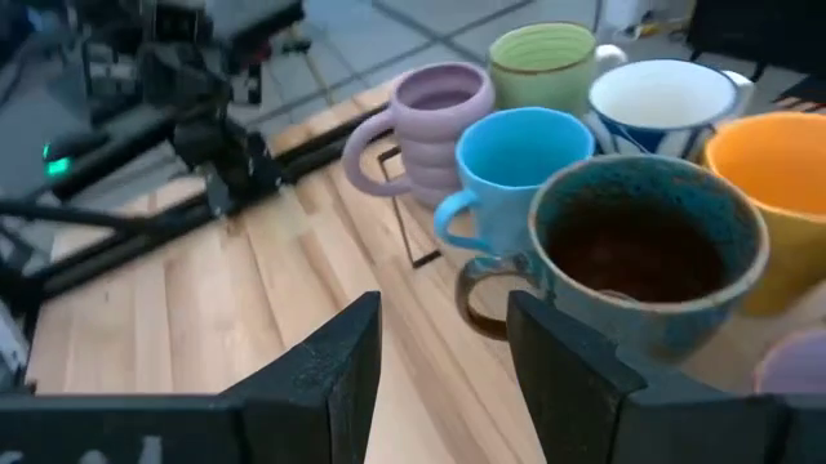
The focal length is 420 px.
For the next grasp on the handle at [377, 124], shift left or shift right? left
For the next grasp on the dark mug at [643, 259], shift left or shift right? right
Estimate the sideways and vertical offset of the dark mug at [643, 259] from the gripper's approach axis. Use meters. right 0.135 meters; down 0.050 meters
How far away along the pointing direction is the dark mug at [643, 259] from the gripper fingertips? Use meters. about 0.142 meters
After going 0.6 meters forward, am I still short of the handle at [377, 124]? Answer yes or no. no
